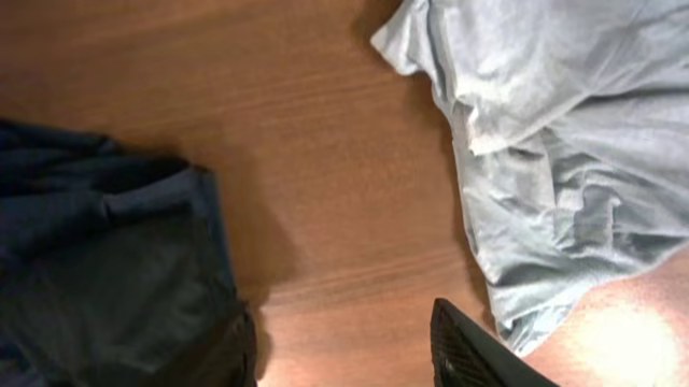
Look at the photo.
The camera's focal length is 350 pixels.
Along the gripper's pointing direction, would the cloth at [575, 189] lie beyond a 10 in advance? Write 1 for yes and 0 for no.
0
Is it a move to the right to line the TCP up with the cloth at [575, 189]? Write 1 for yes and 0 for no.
1
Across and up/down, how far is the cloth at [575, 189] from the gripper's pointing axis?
right by 7.6 in and down by 2.1 in
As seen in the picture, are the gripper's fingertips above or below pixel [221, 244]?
below
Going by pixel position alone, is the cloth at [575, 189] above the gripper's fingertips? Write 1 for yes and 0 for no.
1
